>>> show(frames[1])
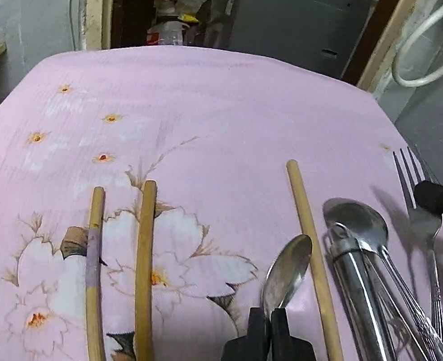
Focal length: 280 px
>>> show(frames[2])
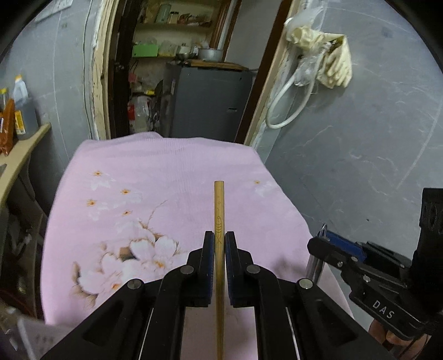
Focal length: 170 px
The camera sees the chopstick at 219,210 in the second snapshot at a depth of 0.12 m.
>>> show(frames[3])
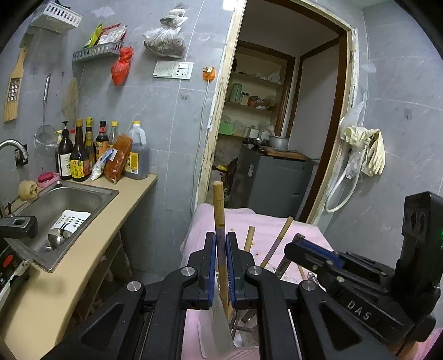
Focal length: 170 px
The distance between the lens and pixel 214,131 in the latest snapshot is 0.77 m.
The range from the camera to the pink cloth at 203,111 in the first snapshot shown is 0.23 m.
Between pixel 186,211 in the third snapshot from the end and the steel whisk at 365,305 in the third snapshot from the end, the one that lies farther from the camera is pixel 186,211 in the third snapshot from the end.
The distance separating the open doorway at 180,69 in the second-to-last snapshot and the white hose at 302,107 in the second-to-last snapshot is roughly 0.67 m.
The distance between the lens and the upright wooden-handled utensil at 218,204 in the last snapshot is 0.11 m.
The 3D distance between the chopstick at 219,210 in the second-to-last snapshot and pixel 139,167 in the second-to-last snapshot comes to 0.25 m.
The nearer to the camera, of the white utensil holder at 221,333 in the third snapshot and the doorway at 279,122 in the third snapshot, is the white utensil holder.
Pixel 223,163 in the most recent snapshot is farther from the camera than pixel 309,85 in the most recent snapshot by 0.64 m.
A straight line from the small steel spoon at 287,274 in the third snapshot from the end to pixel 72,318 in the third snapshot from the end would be 0.11 m long.
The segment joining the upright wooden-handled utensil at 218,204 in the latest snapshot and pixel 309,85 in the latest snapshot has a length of 1.88 m.
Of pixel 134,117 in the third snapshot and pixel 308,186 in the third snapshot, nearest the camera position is pixel 134,117 in the third snapshot.
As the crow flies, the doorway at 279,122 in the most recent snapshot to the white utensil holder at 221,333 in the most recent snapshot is 2.10 m.
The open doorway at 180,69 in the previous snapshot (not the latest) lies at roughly 0.75 m from the camera.
